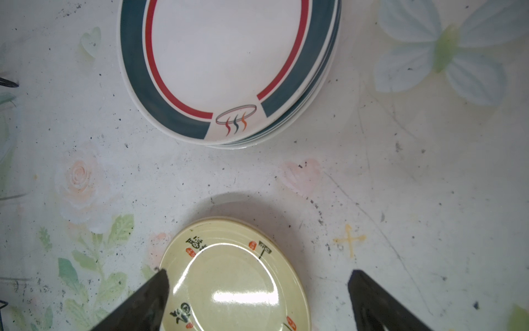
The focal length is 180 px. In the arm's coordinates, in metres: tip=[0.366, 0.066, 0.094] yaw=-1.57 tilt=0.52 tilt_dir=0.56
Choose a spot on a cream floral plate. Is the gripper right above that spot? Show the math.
Cream floral plate: at (235, 287)
Going straight down, the gripper lands at: (282, 229)
Error right in the picture: about -0.045 m
Error up in the picture: about -0.056 m
Picture right, in the arm's axes = (cos(yaw), sin(yaw)) = (cos(-1.57), sin(-1.57)) = (0.001, -1.000)
Picture up, in the arm's axes = (-sin(yaw), cos(yaw)) = (1.000, 0.001)
Move = error right * picture right + error up * picture up = -0.045 * (0.001, -1.000) + (-0.056) * (1.000, 0.001) = (-0.056, 0.045) m
New position = tip + move = (0.366, 0.066) + (-0.056, 0.045) = (0.310, 0.111) m
Distance to move = sqrt((-0.056)^2 + 0.045^2) = 0.072 m
Lined up (within 0.02 m)? 0.072 >= 0.02, so no
